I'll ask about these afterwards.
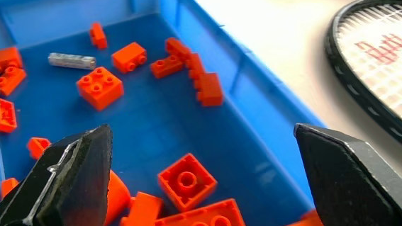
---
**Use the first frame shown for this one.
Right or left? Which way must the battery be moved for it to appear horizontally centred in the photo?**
right

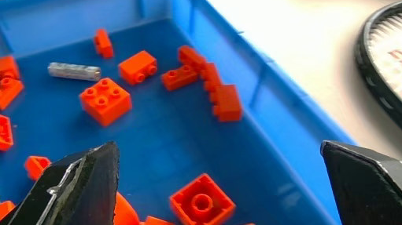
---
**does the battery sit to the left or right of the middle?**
left

